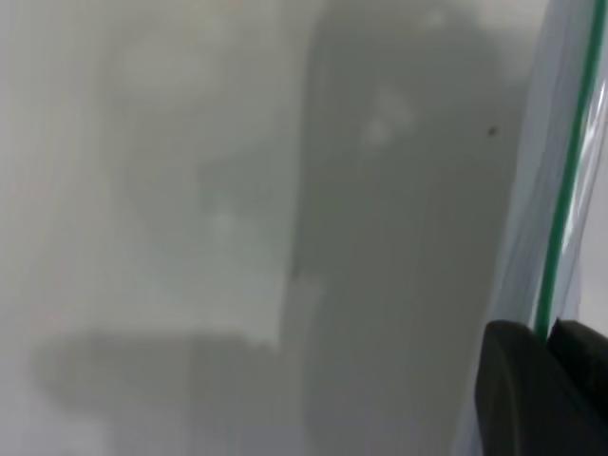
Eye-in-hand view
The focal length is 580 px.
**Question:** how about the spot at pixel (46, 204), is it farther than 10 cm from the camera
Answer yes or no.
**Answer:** yes

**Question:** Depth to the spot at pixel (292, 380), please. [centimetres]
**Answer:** Roughly 28.8 cm from the viewpoint.

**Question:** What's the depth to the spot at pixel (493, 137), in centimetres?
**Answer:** Close to 34.3 cm.

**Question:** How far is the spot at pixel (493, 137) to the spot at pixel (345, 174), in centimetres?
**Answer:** Approximately 9.6 cm.

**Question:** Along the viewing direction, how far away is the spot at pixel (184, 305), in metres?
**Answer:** Estimated at 0.282 m.

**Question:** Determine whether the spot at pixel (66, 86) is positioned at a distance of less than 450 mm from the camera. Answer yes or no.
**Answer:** yes

